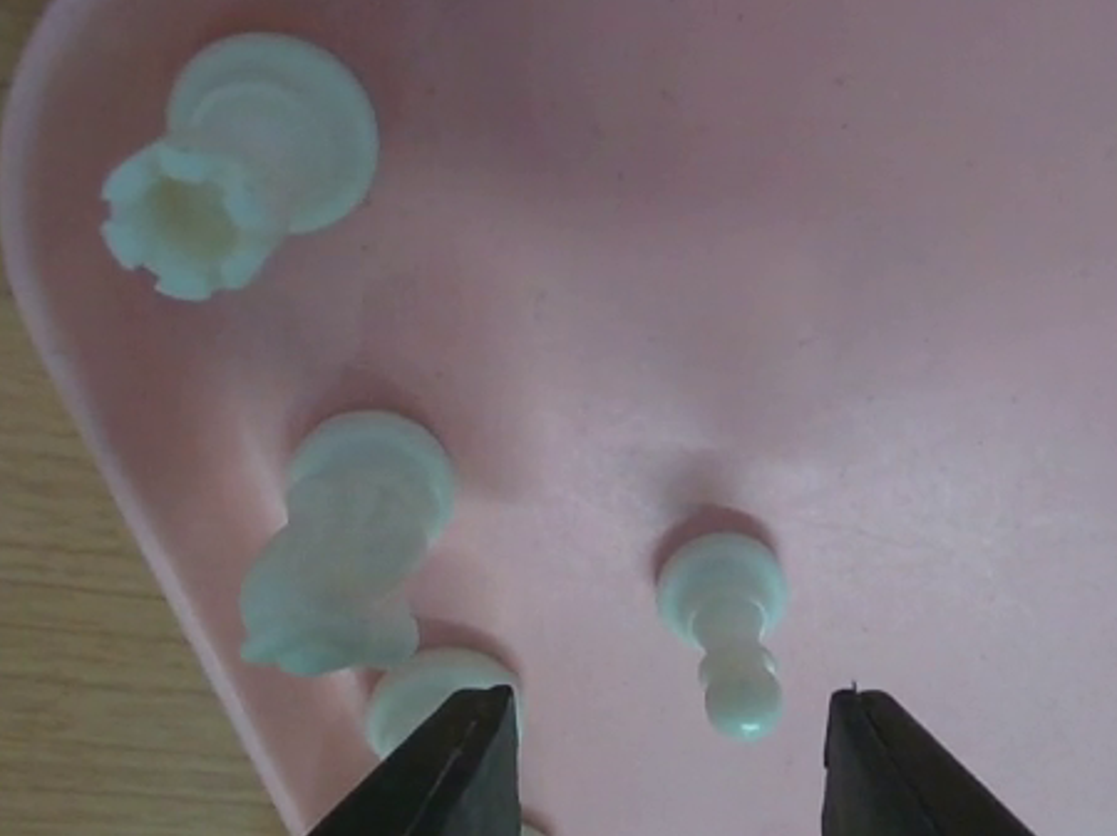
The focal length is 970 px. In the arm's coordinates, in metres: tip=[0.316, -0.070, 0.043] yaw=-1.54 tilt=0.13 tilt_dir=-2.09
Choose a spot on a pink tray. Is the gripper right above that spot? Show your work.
Pink tray: at (956, 189)
Where the gripper would land: (652, 581)
Gap right in the image ≈ 0.032 m
Gap up in the image ≈ 0.047 m
Image right, in the arm's axes = (cos(yaw), sin(yaw)) = (cos(-1.54), sin(-1.54)) = (0.031, -1.000)
Image up, in the arm's axes = (-sin(yaw), cos(yaw)) = (1.000, 0.031)
Move = gap right · image right + gap up · image up = 0.032 · (0.031, -1.000) + 0.047 · (1.000, 0.031) = (0.048, -0.031) m
New position = tip + move = (0.316, -0.070) + (0.048, -0.031) = (0.364, -0.101) m
Distance to move = √(0.048² + (-0.031)²) = 0.057 m
Lined up (within 0.02 m)? 0.057 ≥ 0.02, so no
